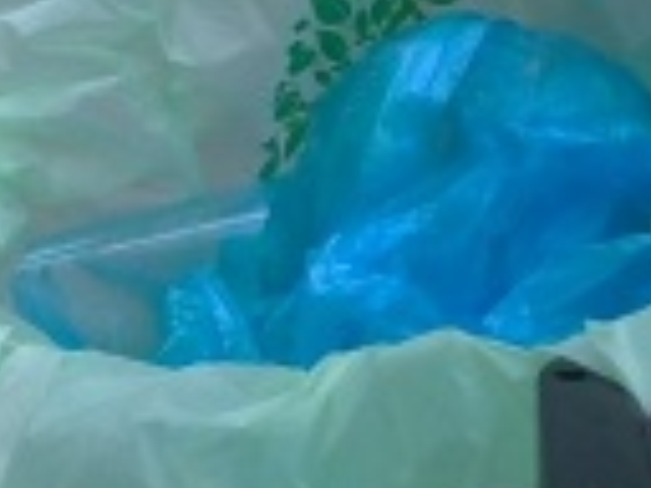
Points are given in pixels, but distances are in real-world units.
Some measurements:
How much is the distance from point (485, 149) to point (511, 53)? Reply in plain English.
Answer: Somewhere around 1.0 inches.
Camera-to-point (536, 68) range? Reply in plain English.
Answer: It's 8.5 inches away.
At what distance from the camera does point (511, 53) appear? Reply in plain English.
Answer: It's about 8.7 inches away.
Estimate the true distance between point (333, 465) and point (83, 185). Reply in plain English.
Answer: Close to 4.7 inches.
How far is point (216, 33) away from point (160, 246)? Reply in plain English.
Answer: Approximately 1.8 inches.
